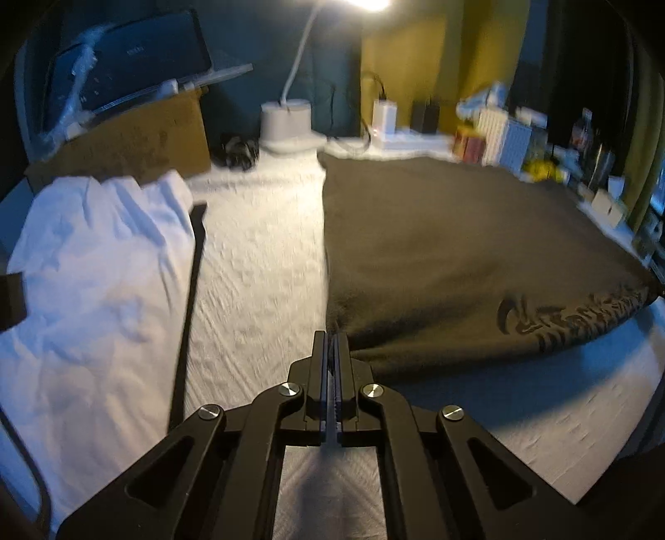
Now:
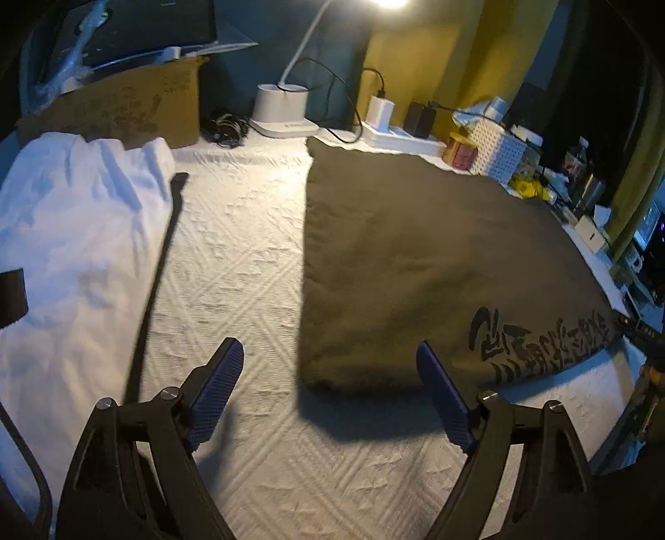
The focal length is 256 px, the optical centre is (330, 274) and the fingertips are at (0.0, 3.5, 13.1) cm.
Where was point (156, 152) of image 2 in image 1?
[171, 185]
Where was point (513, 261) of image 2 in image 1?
[535, 249]
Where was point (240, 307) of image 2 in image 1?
[273, 328]
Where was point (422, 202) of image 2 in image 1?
[437, 200]
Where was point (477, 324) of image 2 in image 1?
[504, 312]
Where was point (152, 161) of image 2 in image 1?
[169, 195]
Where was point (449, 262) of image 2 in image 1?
[469, 255]
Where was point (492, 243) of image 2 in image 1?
[513, 233]
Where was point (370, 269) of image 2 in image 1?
[393, 274]
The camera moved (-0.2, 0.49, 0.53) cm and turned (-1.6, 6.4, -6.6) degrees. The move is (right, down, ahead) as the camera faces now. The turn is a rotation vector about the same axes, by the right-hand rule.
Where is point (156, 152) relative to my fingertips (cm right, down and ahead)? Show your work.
In image 1: (171, 185)
Lens distortion: too large to triangulate
Depth ≈ 18.4 cm
Right of the camera ≈ -16.9 cm
Down from the camera ≈ -11.9 cm
From the fingertips = (right, down, depth) - fingertips = (-16.9, -11.9, 18.4) - (0.0, 3.5, 13.1) = (-16.9, -15.4, 5.3) cm
Between the fingers? no
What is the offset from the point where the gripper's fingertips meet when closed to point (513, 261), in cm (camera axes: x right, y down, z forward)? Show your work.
In image 1: (535, 249)
Lens distortion: too large to triangulate
Depth ≈ 23.6 cm
Right of the camera ≈ 20.7 cm
Down from the camera ≈ -1.5 cm
From the fingertips = (right, down, depth) - fingertips = (20.7, -1.5, 23.6) - (0.0, 3.5, 13.1) = (20.7, -5.0, 10.5) cm
Between the fingers? no
